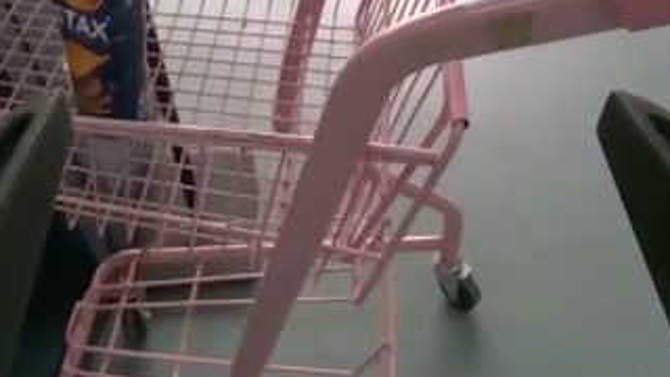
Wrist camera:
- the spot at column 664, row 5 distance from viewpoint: 0.28 metres
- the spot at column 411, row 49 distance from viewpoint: 0.31 metres
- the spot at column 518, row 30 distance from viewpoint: 0.30 metres
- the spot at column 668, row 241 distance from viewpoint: 0.11 metres
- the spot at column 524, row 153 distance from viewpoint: 1.39 metres
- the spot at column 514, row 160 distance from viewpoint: 1.38 metres
